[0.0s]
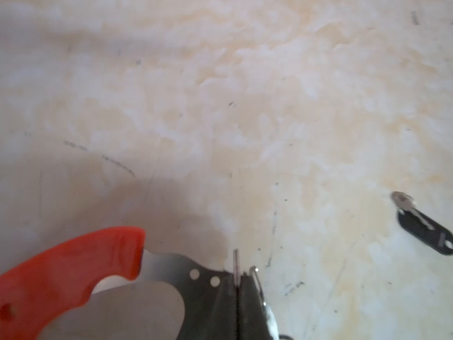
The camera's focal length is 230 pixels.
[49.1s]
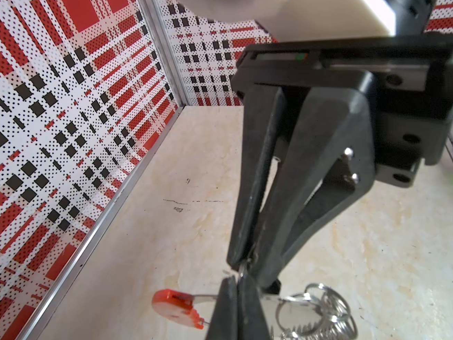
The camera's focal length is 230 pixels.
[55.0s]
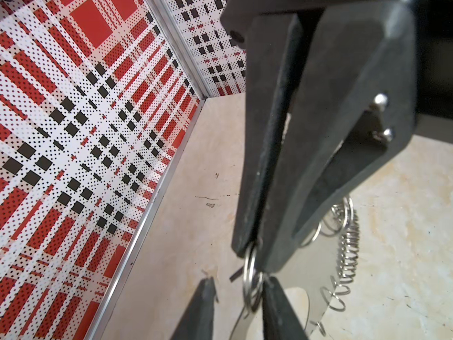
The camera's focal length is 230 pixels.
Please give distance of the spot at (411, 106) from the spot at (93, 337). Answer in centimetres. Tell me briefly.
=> I'd say 62.5 cm.
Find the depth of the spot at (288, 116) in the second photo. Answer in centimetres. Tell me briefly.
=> Looks like 11.2 cm.
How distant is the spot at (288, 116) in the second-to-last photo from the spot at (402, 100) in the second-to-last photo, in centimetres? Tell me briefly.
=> I get 4.7 cm.
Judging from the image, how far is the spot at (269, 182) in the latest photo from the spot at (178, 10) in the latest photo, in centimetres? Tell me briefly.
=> About 72.3 cm, straight-line.
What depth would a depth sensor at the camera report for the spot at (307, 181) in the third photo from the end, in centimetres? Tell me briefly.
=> Estimated at 18.3 cm.
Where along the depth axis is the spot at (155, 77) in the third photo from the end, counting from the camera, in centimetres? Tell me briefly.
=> Roughly 17.8 cm.
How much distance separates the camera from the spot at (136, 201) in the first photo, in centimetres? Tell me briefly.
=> 15.3 cm, roughly.
